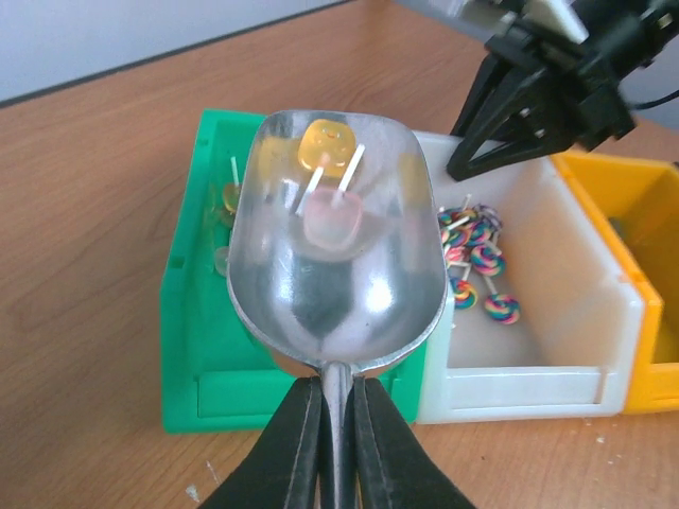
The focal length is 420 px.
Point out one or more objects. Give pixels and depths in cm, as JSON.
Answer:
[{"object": "pink candy", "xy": [333, 223], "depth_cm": 14.1}, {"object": "green bin", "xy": [191, 349], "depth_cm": 18.4}, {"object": "metal scoop", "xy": [340, 275], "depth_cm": 13.2}, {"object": "yellow candy", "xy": [327, 146], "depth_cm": 15.2}]

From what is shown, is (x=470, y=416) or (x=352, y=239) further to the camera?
(x=470, y=416)

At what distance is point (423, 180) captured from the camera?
14.6 cm

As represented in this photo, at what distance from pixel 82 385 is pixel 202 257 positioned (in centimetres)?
9.2

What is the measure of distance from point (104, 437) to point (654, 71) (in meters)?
0.770

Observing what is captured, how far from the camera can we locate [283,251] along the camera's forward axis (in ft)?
0.434

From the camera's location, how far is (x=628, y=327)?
214mm

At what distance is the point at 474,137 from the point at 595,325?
135 millimetres

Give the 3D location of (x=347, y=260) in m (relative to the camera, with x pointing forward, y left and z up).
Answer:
(0.135, -0.004, -0.001)

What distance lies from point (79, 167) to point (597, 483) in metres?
0.409

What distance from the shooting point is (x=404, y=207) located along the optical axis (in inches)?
5.62

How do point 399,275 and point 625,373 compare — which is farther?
point 625,373

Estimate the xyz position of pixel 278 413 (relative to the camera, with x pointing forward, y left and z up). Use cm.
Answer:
(7.5, 1.0, -2.8)

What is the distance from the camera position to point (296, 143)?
0.499 ft

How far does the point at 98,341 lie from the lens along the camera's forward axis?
0.765 ft

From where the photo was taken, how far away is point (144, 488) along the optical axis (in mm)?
192

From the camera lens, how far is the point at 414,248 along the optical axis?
13.3 cm

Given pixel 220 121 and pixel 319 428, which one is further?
pixel 220 121
